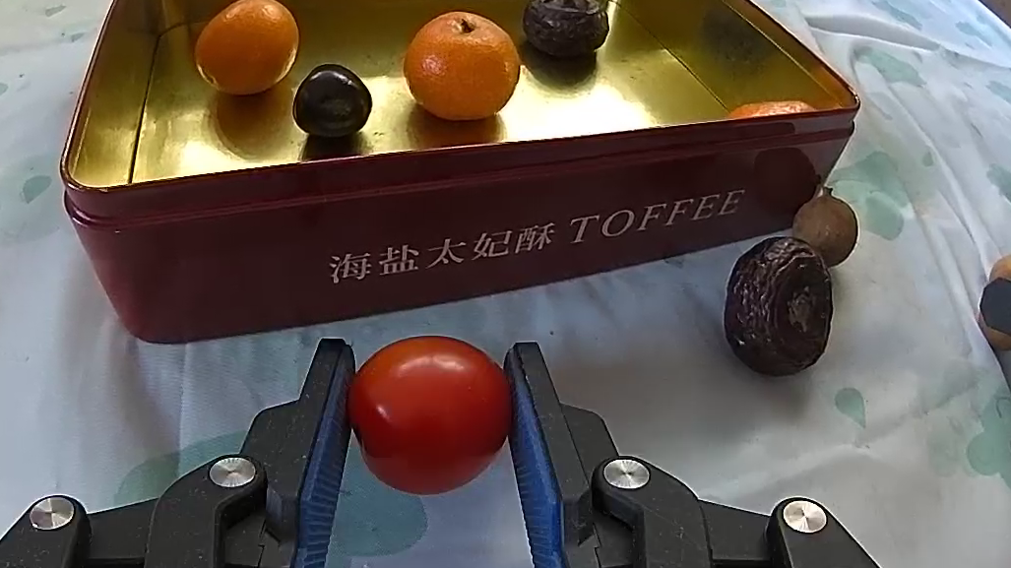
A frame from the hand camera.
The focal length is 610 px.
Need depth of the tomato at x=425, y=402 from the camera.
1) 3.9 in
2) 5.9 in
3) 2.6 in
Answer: 1) 3.9 in
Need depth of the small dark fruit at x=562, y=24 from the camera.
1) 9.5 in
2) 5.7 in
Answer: 1) 9.5 in
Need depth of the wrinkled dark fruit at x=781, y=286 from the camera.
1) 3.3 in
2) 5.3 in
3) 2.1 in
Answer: 2) 5.3 in
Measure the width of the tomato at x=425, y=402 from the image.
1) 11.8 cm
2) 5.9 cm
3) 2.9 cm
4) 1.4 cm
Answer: 3) 2.9 cm
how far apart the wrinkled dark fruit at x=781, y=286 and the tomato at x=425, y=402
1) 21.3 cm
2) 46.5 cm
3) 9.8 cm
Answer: 3) 9.8 cm
